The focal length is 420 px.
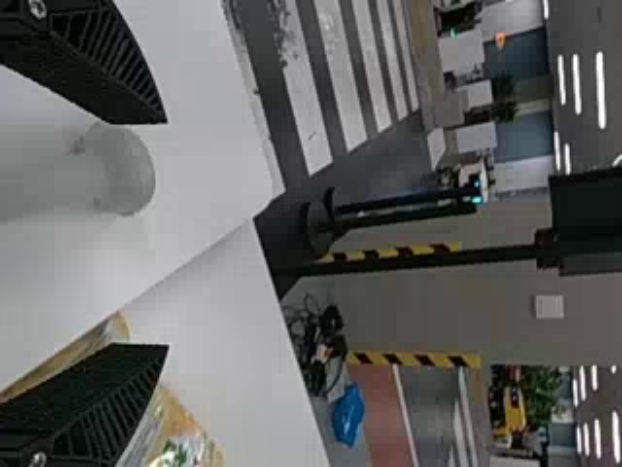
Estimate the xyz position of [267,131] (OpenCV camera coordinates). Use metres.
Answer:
(-0.216, -0.505, 2.091)

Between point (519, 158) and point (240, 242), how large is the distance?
606.75 inches

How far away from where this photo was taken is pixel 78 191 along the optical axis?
0.280m

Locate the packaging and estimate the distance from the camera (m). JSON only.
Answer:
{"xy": [175, 432], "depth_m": 0.388}

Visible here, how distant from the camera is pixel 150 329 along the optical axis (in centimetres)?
43.9

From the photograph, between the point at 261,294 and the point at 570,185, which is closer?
the point at 261,294

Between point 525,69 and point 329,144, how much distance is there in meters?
12.999

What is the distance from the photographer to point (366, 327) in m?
2.487

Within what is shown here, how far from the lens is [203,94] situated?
0.477 m

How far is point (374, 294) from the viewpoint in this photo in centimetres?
240.4

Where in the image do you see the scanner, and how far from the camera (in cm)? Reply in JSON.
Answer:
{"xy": [121, 170], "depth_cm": 27.8}

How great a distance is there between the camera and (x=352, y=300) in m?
2.468

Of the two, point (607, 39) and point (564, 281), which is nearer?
point (564, 281)

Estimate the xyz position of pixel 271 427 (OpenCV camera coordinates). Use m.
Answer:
(-0.057, 0.275, 0.600)

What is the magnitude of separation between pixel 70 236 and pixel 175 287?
0.169 metres

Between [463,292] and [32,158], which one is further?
[463,292]

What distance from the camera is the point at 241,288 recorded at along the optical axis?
57.9 cm

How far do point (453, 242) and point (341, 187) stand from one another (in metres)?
0.939

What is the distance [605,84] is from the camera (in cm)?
673.1
